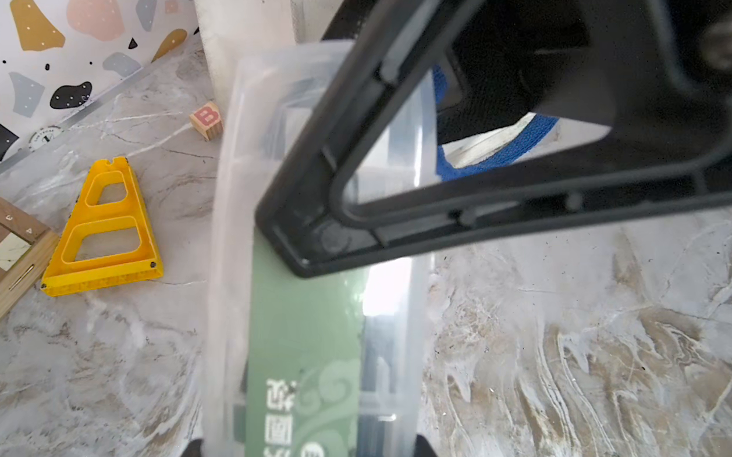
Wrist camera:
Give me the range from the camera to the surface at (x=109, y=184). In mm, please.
About 355 millimetres.
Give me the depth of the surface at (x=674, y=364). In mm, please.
About 331 millimetres.
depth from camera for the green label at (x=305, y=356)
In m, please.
About 0.069 metres.
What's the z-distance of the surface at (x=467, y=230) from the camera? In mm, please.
About 68 millimetres.
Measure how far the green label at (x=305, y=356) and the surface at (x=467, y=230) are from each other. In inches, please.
About 1.4 inches.
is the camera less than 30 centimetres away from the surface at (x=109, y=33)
Nope.
